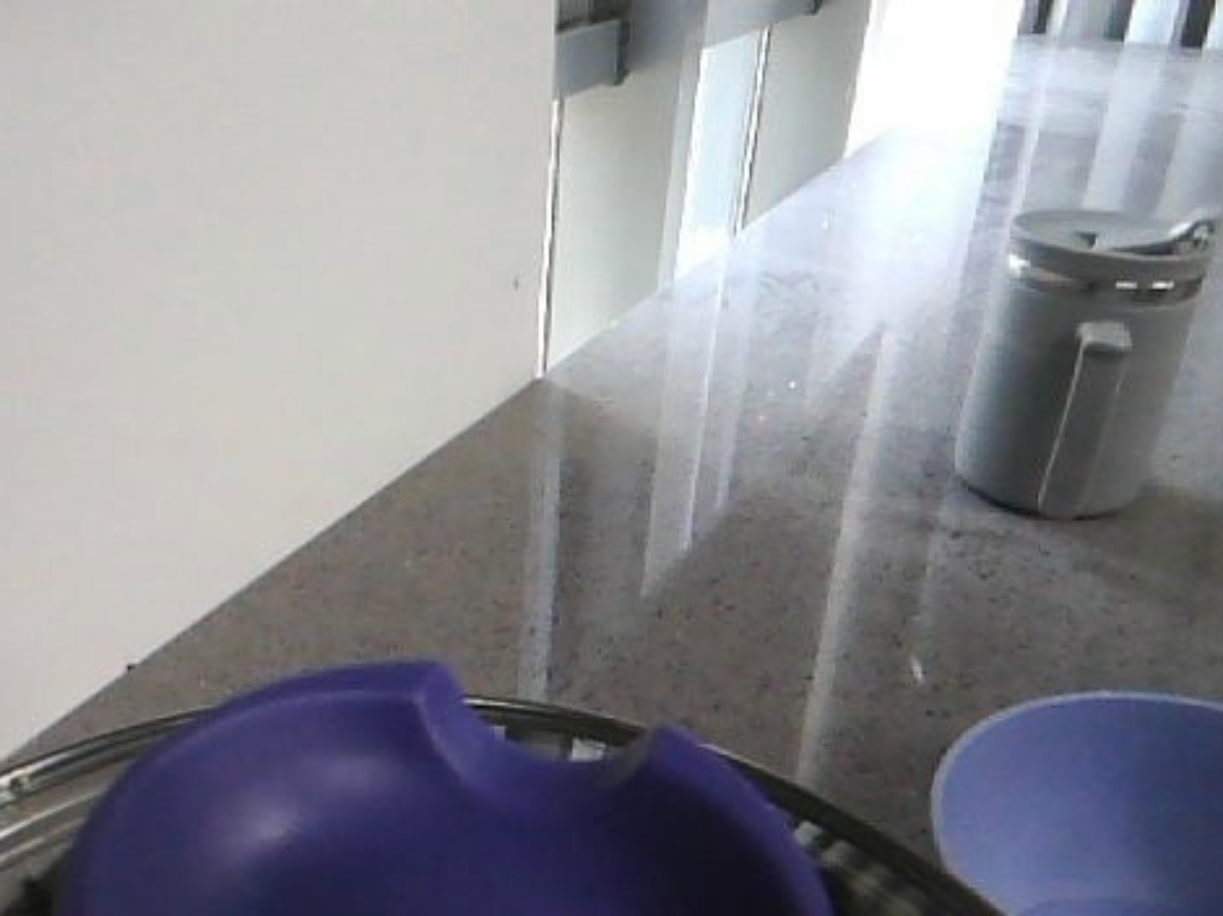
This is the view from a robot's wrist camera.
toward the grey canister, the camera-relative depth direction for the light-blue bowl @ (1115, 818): farther
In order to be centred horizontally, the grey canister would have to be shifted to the left.
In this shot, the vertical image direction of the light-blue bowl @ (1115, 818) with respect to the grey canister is down.
